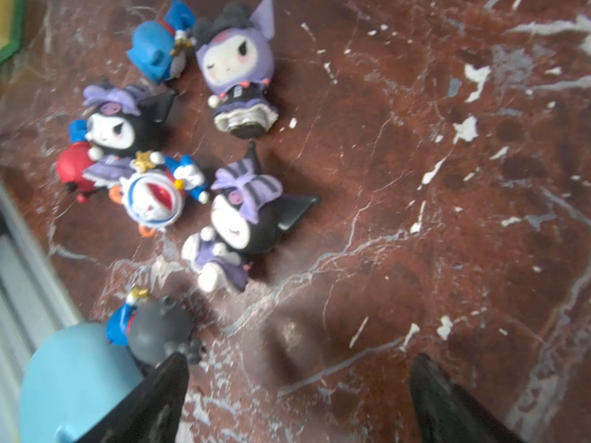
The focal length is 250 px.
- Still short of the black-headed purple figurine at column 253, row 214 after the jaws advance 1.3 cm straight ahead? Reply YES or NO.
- YES
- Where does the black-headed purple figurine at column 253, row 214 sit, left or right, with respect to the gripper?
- left
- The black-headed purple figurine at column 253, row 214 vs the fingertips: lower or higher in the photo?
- higher
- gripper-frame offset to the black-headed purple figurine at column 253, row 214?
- left by 1.6 cm, up by 4.3 cm, forward by 3.2 cm
